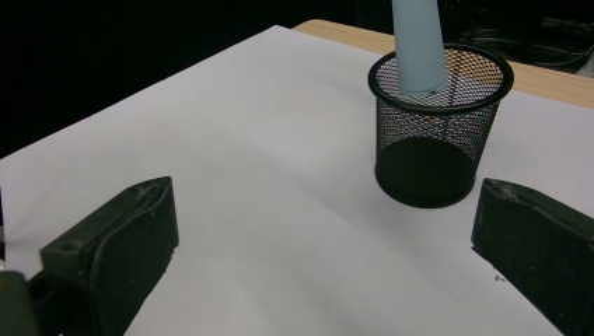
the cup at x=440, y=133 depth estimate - 19.0 cm.
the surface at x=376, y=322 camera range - 19.1 cm.
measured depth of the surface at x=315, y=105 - 37.4 cm.
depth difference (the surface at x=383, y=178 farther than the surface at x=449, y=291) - 6.0 cm.
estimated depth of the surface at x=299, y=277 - 22.2 cm.
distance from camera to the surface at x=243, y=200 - 28.5 cm.
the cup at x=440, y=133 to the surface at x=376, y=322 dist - 12.6 cm.
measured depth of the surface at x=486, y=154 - 27.2 cm.
